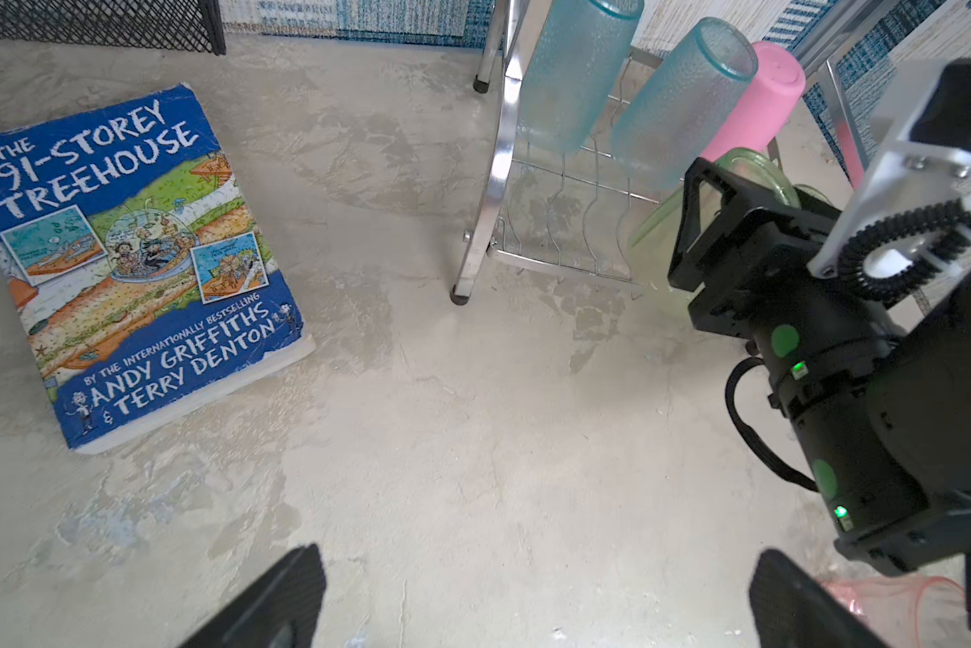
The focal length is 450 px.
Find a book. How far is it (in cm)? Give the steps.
Position in the image: (147, 286)
Edge pixels: (77, 114), (196, 407)
Size in pixels = √((196 - 77)² + (407 - 114)²) = 316 px
Actual size ≈ 20.0 cm
Depth = focal length · actual size / size in pixels = 450 · 20.0 / 316 = 28.5 cm
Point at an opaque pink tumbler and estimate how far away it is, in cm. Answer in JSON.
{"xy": [767, 104], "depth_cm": 37.4}
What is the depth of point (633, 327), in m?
0.42
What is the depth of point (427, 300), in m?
0.36
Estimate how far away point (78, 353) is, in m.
0.25
